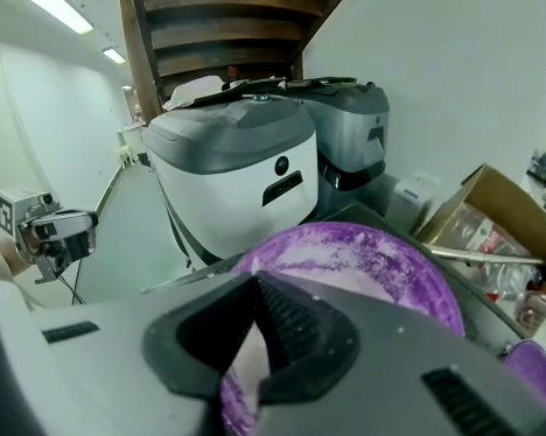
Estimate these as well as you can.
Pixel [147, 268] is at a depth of 126.2 centimeters.
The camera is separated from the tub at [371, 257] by 15.6 centimeters.
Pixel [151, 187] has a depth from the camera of 222.7 centimeters.
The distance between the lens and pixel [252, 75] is 122.7 centimeters.
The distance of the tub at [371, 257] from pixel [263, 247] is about 10.1 centimeters.
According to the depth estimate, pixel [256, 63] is 114.2 centimeters from the camera.
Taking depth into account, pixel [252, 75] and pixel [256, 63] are 11.0 centimeters apart.
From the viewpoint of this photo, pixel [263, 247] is 14.9 centimeters away.
